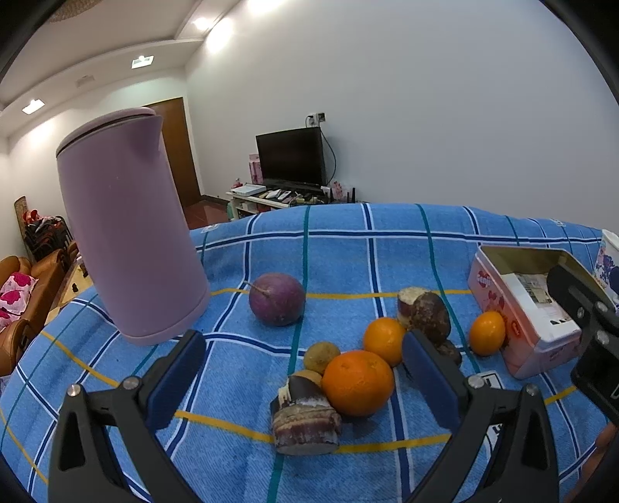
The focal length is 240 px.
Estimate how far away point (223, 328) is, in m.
0.21
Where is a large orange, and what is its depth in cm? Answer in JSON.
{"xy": [357, 382], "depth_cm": 12.6}
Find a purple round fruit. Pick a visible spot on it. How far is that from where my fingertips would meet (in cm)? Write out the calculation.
Where the fingertips would meet: at (302, 326), depth ≈ 13.1 cm
Purple round fruit: at (277, 304), depth ≈ 19.8 cm
Ahead = object depth − fingertip depth = 19.8 − 13.1 = 6.7 cm
Right of the fingertips ≈ -2.1 cm
Down from the fingertips ≈ -0.2 cm
Straight-line distance = √(ahead² + right² + down²) = √(6.7² + (-2.1)² + (-0.2)²) = 7.0 cm
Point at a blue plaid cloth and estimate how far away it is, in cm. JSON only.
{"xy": [348, 247], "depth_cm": 27.6}
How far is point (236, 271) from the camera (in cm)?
29.7
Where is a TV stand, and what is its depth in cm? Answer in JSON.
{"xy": [265, 202], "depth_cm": 179.7}
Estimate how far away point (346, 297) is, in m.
0.24
